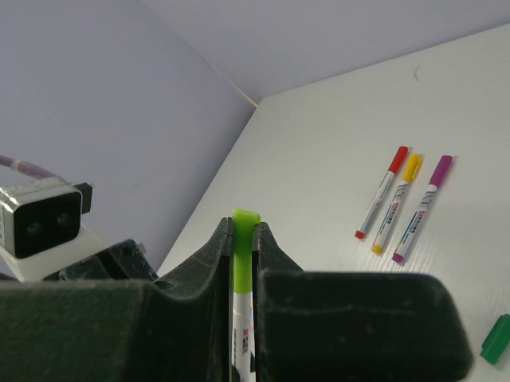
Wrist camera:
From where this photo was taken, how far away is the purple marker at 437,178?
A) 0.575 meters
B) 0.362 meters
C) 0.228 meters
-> B) 0.362 meters
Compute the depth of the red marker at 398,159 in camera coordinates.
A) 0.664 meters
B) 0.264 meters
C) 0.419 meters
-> C) 0.419 meters
